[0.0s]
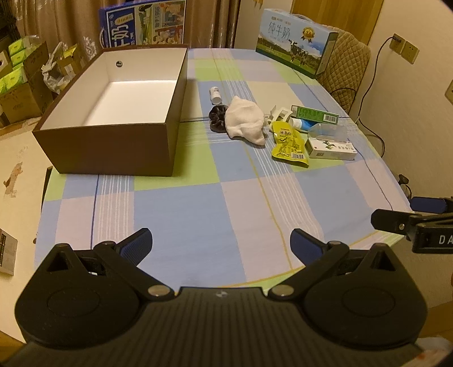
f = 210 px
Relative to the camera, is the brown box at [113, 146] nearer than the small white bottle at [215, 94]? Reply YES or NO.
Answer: YES.
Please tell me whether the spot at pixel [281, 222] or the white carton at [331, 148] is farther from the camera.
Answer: The more distant is the white carton at [331, 148].
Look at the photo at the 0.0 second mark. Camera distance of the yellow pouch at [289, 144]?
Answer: Somewhere near 0.409 metres.
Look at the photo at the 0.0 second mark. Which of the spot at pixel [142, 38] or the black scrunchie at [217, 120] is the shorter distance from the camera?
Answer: The black scrunchie at [217, 120] is nearer.
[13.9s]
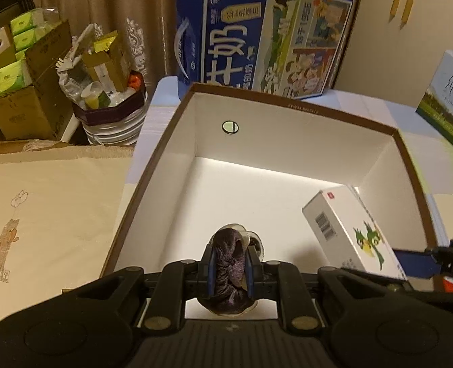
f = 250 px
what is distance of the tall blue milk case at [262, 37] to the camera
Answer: Depth: 0.306 metres.
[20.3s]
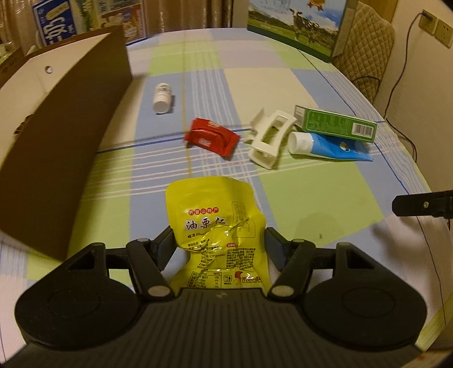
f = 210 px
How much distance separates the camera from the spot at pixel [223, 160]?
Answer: 0.244 metres, roughly.
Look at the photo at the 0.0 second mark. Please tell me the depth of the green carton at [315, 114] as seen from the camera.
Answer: 0.451 metres from the camera.
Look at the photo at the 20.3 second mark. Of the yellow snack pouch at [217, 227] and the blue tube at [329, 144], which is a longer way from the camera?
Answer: The farther one is the blue tube.
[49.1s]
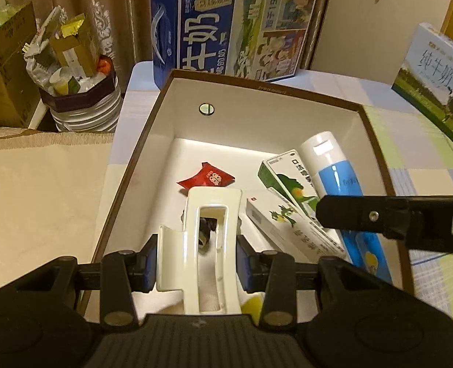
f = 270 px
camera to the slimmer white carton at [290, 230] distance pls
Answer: Roughly 0.270 metres.
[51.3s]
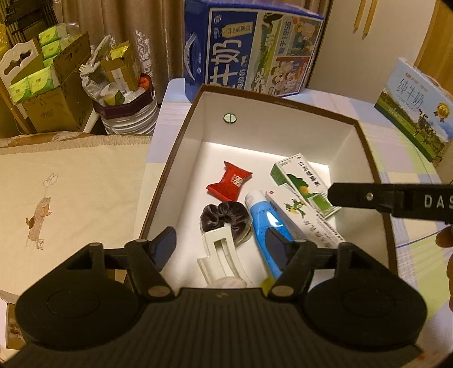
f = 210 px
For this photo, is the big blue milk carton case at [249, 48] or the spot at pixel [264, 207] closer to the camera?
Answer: The spot at pixel [264, 207] is nearer the lens.
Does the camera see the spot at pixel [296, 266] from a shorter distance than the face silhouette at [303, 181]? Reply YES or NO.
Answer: YES.
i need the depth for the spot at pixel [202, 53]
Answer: It's 0.298 metres away.
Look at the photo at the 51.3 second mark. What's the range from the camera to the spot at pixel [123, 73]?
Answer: 0.717 metres from the camera.
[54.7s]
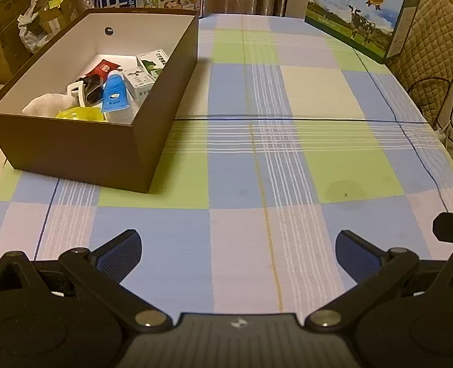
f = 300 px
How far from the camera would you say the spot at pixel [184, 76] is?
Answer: I'd say 0.484 metres.
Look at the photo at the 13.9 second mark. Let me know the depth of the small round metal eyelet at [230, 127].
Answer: 0.288 metres, roughly.
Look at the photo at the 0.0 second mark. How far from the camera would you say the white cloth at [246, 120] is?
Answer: It's about 0.395 metres away.
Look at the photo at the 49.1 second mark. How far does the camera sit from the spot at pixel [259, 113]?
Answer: Maybe 0.333 metres.
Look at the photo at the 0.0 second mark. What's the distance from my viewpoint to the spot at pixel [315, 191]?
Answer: Estimated at 0.364 metres.
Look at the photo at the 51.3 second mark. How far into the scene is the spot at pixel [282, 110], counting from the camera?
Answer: 0.282 metres or so.
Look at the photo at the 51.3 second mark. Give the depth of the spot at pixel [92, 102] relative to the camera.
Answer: It's about 0.785 metres away.
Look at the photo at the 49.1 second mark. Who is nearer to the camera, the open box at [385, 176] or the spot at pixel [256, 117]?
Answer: The open box at [385, 176], by the look of it.
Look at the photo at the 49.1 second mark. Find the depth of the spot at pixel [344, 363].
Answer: Somewhere near 0.045 metres.
